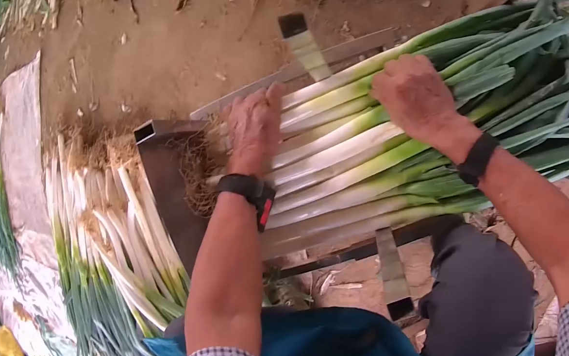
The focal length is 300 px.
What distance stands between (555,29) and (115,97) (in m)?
1.086

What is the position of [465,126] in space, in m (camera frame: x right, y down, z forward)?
(0.217, -0.061, 0.310)

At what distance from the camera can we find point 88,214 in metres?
0.764

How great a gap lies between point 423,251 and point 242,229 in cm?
48.2

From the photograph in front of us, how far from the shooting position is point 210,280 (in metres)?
0.297

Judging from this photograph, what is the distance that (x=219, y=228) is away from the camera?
0.337 m

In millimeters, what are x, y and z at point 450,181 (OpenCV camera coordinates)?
(231, 7, 373)

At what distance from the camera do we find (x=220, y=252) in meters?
0.315

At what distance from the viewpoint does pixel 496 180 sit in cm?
26.8

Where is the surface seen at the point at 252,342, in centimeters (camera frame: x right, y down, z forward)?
(-4.1, 16.7, 27.3)

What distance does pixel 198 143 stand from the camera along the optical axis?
0.486m

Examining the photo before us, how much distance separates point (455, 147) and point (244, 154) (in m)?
0.271

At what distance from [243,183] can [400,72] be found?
0.804 feet

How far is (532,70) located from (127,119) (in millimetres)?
988

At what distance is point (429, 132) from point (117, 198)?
80.9 centimetres

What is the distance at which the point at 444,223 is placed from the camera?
446 millimetres

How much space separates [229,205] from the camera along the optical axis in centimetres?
35.7

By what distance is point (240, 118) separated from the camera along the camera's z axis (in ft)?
1.449
